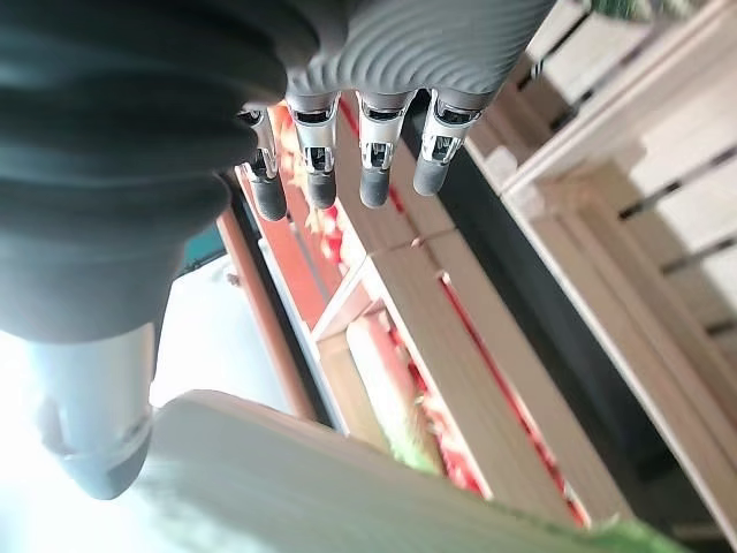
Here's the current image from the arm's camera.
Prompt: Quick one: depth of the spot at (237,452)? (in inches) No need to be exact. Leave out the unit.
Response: 5

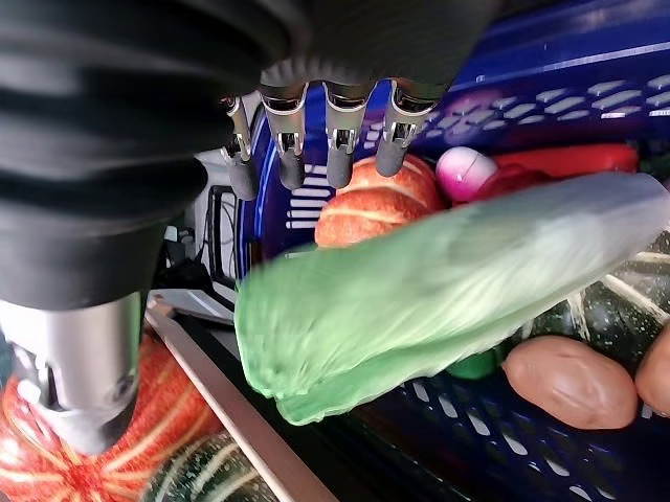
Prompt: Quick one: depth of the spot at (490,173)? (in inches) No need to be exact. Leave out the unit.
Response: 12

